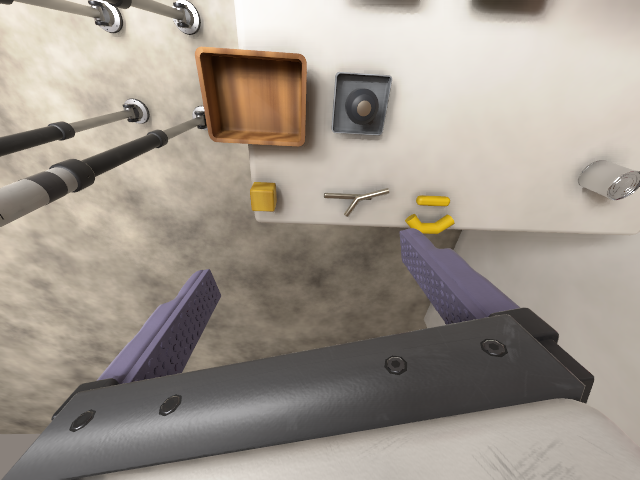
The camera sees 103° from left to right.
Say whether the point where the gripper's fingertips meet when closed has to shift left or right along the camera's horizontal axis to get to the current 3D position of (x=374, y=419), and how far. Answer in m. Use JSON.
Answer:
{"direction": "right", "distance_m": 0.018}

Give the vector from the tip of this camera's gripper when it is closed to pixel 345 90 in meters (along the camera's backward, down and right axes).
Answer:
(-0.277, -0.264, 0.050)

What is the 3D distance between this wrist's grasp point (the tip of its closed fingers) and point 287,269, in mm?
1512

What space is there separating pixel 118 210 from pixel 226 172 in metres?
0.646

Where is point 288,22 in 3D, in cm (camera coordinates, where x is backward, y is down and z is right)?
(-38.0, -32.1, -4.7)

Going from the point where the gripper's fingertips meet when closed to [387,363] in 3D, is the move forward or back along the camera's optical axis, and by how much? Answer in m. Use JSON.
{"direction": "back", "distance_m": 0.096}

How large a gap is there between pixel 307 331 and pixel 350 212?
5.439 feet

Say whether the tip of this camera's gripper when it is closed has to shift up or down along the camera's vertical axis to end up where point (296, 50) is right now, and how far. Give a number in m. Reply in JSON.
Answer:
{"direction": "up", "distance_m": 0.308}

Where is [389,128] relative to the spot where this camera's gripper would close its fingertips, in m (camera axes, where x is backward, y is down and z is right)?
(-0.315, -0.217, 0.134)

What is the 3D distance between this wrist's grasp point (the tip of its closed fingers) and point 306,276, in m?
1.546

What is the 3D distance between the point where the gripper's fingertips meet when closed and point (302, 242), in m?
1.378

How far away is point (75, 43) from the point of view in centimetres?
97.9

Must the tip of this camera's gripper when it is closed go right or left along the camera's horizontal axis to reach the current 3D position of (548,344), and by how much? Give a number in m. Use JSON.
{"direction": "right", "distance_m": 0.067}

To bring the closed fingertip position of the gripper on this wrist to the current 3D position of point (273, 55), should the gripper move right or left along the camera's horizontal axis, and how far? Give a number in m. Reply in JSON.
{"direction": "left", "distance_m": 0.058}

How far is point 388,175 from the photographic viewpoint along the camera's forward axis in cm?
51.7

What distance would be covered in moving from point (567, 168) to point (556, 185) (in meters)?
0.036

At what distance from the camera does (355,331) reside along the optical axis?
6.621 feet

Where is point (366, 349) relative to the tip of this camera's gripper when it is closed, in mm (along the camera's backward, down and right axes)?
(92, 11, 19)

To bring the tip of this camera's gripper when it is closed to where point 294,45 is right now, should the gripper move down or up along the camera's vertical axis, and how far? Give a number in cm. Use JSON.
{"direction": "up", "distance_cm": 31.4}

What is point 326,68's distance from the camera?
413mm
